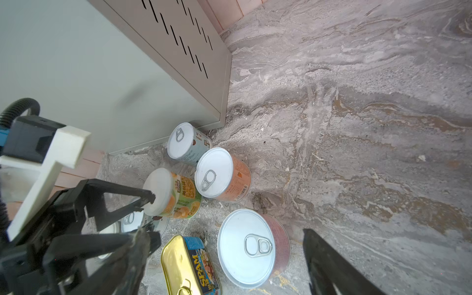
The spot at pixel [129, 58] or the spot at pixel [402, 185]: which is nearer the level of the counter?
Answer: It's the spot at pixel [402, 185].
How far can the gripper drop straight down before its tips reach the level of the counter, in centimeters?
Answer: The tips are 16.9 cm up.
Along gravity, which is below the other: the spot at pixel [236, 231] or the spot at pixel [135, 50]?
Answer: It's the spot at pixel [236, 231].
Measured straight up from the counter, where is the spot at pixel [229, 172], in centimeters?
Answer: It's 6.2 cm up.
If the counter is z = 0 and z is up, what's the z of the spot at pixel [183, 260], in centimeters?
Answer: It's 4.9 cm up.
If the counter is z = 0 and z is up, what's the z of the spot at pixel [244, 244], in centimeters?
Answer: Its height is 6.1 cm.
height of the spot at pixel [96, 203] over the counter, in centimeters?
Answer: Its height is 16.0 cm.
